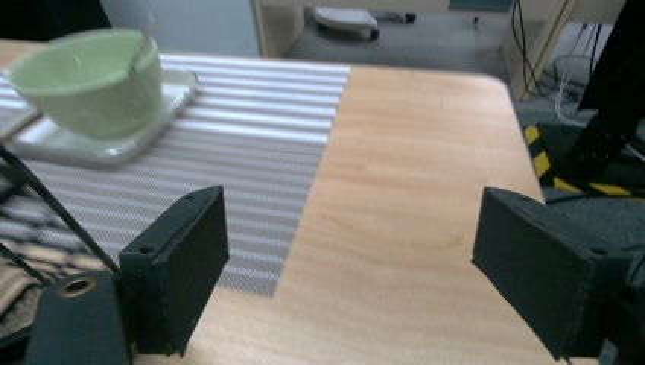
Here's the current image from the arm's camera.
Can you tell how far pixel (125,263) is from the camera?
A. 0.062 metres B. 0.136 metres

A.

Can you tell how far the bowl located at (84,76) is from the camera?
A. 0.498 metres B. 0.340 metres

B.

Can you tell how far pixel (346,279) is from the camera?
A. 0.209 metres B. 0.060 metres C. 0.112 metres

A.

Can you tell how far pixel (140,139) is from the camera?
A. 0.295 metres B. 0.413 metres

A.

